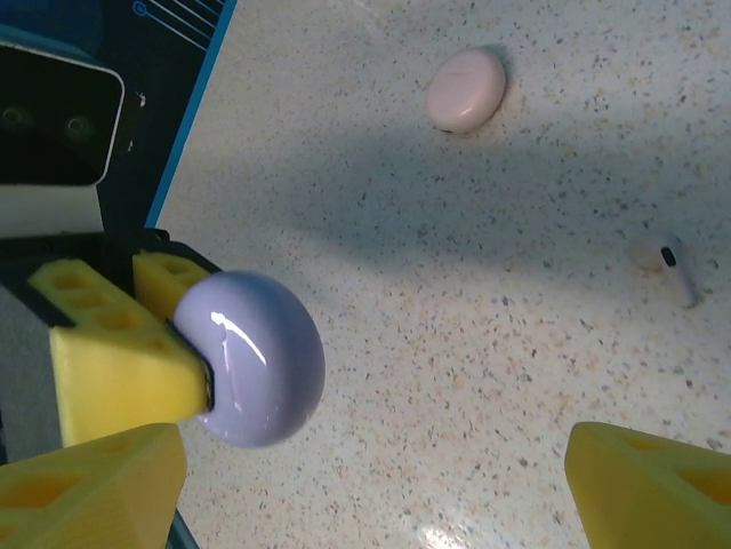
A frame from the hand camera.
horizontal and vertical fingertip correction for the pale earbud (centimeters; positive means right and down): 10.9, -0.7
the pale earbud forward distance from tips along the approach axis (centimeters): 8.9
